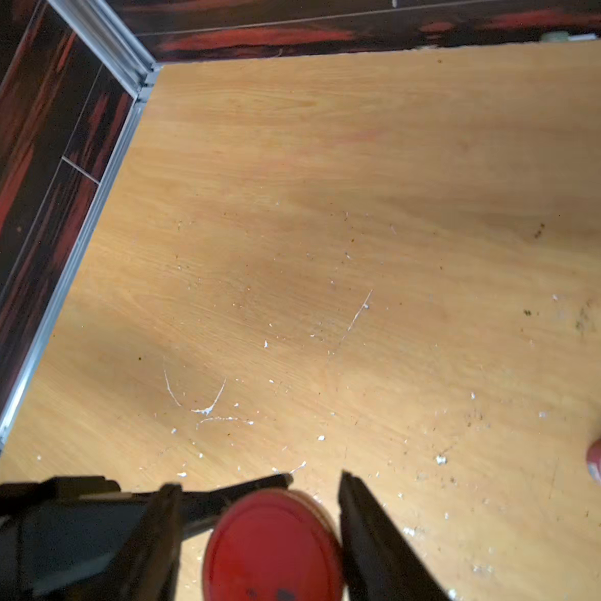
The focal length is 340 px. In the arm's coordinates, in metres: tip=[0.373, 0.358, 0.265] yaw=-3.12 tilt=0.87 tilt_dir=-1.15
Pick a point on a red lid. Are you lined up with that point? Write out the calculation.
Red lid: pixel (272, 552)
Where the gripper would land, going straight down: (253, 498)
Error right in the image ≈ 0.011 m
Error up in the image ≈ -0.006 m
Image right, in the arm's axes = (cos(yaw), sin(yaw)) = (cos(-3.12), sin(-3.12)) = (-1.000, -0.022)
Image up, in the arm's axes = (-sin(yaw), cos(yaw)) = (0.022, -1.000)
Move = error right × image right + error up × image up = 0.011 × (-1.000, -0.022) + (-0.006) × (0.022, -1.000) = (-0.011, 0.006) m
Target = tip + move = (0.373, 0.358) + (-0.011, 0.006) = (0.362, 0.364) m
Distance to move = √((-0.011)² + 0.006²) = 0.013 m
Lined up (within 0.02 m)? 0.013 < 0.02, so yes
